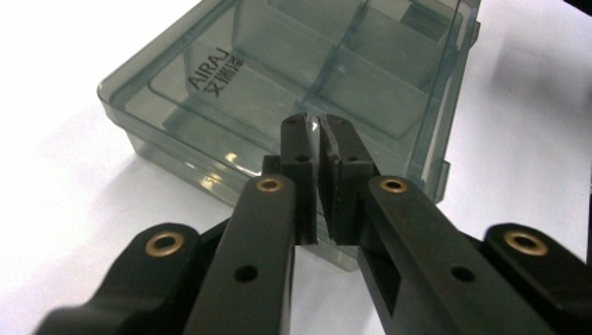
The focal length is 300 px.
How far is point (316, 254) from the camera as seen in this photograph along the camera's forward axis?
15.2cm

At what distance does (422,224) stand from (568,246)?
0.670ft

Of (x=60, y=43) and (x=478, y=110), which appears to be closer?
(x=60, y=43)

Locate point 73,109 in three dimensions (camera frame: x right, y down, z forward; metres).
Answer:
(-0.116, -0.030, 0.156)

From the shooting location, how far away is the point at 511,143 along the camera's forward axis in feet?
0.753

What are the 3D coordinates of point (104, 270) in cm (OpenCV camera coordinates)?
(-8.1, 4.3, 12.7)

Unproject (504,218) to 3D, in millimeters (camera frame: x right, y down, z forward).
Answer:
(135, 33, 194)

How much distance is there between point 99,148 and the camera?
0.493 feet

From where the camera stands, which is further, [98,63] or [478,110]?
[478,110]

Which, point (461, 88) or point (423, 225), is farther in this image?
point (461, 88)

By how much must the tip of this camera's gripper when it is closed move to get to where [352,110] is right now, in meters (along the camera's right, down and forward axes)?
(0.035, -0.035, 0.104)

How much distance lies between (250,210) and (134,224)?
0.310 feet

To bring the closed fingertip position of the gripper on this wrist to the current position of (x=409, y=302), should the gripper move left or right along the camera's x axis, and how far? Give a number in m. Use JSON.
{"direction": "right", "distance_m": 0.017}

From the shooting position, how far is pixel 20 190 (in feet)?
0.437

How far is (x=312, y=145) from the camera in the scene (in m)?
0.097

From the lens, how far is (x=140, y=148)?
6.01 inches

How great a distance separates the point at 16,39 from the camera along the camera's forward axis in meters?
0.167

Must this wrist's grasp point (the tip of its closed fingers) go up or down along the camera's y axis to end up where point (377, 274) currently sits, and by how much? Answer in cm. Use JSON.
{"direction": "down", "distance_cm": 3.2}

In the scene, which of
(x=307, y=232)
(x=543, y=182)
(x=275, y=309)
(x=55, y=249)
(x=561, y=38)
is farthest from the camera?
(x=561, y=38)

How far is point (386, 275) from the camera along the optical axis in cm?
7.5

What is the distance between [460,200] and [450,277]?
0.524ft

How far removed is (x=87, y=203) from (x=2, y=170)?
0.039 metres

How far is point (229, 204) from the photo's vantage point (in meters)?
0.153

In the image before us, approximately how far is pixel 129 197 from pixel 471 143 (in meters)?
0.222

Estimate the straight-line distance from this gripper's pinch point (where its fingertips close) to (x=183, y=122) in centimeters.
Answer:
9.7

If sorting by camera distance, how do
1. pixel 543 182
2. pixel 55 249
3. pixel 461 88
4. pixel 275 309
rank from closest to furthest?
pixel 275 309, pixel 55 249, pixel 543 182, pixel 461 88

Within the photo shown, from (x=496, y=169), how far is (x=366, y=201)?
0.596ft
